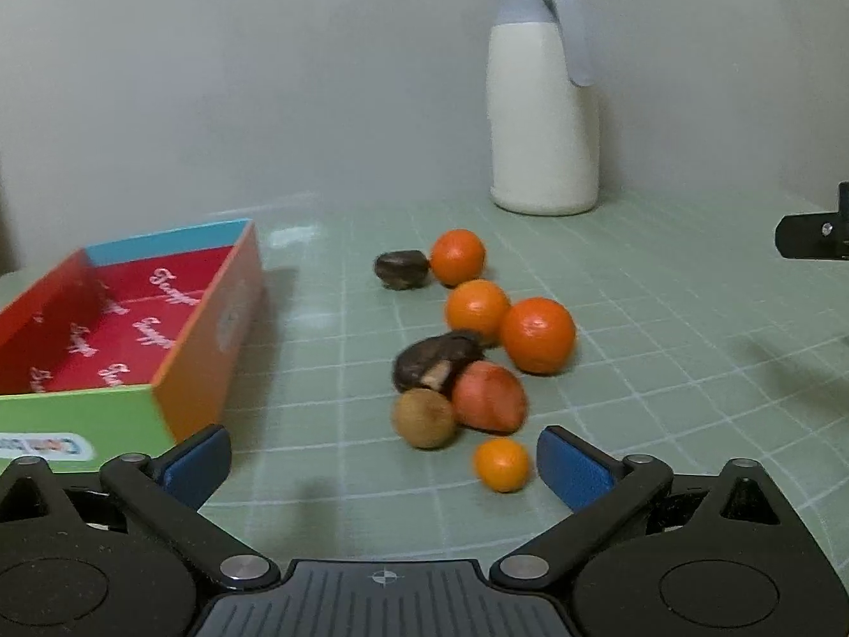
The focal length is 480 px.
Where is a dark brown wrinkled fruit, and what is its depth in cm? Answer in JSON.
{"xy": [401, 269], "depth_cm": 33.8}
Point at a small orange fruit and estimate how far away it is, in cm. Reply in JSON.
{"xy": [539, 330], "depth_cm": 22.5}
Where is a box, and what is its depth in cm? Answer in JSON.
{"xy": [114, 356], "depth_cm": 29.4}
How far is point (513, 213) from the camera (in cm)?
50.1
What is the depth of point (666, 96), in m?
0.532
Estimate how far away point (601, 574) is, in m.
0.056
